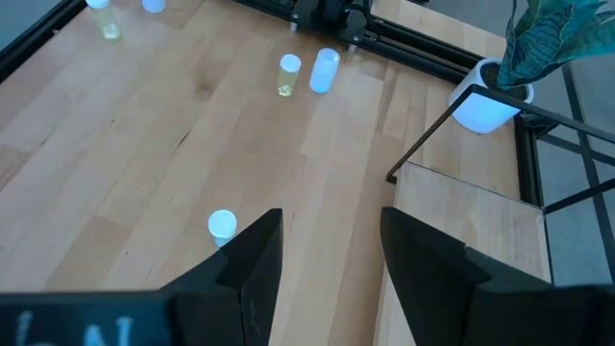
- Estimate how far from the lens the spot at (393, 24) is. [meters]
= 0.571
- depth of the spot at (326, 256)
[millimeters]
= 363
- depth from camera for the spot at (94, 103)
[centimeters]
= 39.7
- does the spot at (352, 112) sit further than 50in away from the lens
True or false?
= False
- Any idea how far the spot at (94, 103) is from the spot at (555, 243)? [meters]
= 1.906
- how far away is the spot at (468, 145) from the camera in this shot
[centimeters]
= 49.4
